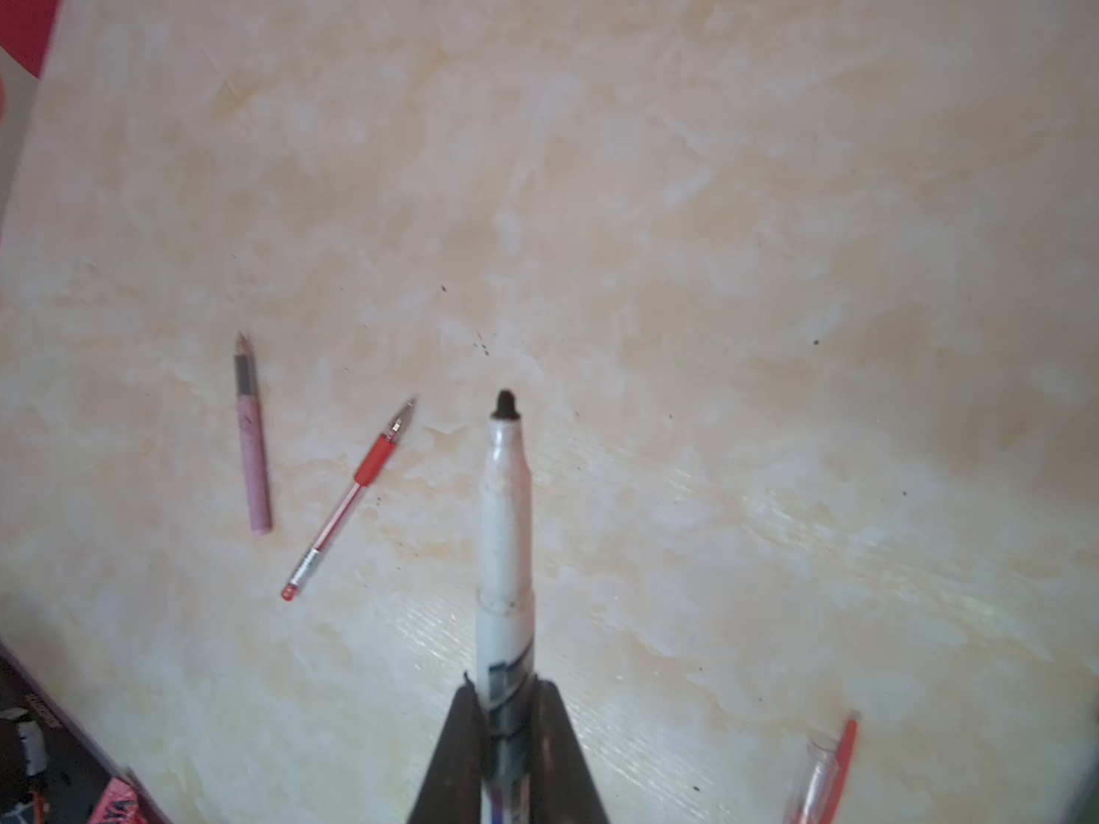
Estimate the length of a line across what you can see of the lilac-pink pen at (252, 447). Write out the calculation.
Real size ≈ 12.5 cm
Opposite edges: (240, 333), (261, 533)
Size in the image = √((261 - 240)² + (533 - 333)²) = 201 px
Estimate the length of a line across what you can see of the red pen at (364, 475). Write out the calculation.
Real size ≈ 13.9 cm
Opposite edges: (285, 600), (414, 398)
Size in the image = √((414 - 285)² + (600 - 398)²) = 240 px
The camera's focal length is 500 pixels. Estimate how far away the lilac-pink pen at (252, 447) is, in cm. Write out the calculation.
Depth = focal length · real size / size in the image = 500 · 12.5 / 201 = 31.1 cm
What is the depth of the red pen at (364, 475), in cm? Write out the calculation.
Depth = focal length · real size / size in the image = 500 · 13.9 / 240 = 29.0 cm
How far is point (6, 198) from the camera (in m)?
0.504
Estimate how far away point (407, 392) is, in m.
0.282
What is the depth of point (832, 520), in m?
0.201
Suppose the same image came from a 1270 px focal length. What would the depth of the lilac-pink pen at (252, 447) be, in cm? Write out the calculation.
Depth = focal length · real size / size in the image = 1270 · 12.5 / 201 = 79.0 cm
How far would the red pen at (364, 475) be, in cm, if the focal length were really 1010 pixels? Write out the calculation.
Depth = focal length · real size / size in the image = 1010 · 13.9 / 240 = 58.5 cm
